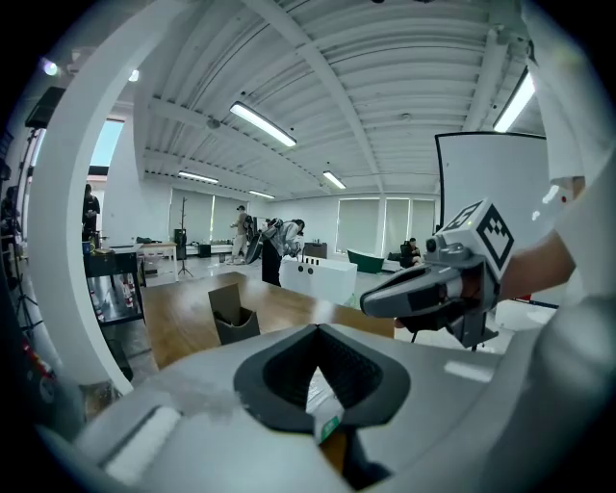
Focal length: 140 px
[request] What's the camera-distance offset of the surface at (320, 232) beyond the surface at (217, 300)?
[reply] 4.62 meters
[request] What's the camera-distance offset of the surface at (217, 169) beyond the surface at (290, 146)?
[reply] 0.83 meters
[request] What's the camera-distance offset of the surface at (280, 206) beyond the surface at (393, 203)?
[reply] 1.12 meters
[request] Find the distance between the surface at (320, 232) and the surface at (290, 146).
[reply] 2.84 meters
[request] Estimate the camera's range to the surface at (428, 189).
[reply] 3.48 meters
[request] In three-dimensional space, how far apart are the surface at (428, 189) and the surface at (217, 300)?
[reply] 5.30 meters
